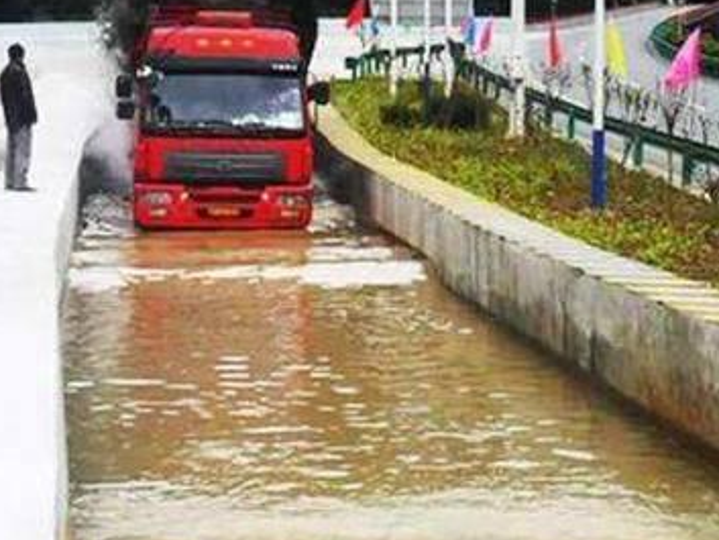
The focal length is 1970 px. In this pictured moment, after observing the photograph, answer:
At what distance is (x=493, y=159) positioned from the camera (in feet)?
83.7

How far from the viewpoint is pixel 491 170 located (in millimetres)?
24044

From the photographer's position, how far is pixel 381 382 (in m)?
14.7

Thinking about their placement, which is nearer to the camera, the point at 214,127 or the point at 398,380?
the point at 398,380

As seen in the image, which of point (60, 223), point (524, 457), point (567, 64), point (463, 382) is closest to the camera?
point (524, 457)

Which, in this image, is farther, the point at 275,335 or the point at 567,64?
the point at 567,64

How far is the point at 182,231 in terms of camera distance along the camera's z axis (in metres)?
23.6

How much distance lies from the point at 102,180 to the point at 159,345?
1520cm

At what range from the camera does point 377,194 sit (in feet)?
80.3

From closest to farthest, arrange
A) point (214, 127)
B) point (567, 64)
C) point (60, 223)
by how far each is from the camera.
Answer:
point (60, 223) < point (214, 127) < point (567, 64)

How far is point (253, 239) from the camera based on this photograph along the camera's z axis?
913 inches

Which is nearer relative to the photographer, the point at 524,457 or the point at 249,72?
the point at 524,457

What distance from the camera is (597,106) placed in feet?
67.3

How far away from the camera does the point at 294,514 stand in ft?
35.3

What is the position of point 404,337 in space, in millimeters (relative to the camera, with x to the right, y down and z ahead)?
(376, 564, 16590)

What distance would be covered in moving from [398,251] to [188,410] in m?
8.83

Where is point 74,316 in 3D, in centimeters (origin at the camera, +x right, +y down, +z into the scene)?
(-257, 42, 1778)

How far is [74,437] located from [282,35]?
12270 millimetres

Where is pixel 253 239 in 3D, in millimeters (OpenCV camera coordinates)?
(-1245, -359, 23201)

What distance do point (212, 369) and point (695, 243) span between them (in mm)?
4643

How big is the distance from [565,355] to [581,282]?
808 mm

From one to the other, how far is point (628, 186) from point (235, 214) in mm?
4581

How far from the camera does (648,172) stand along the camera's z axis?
2473 cm
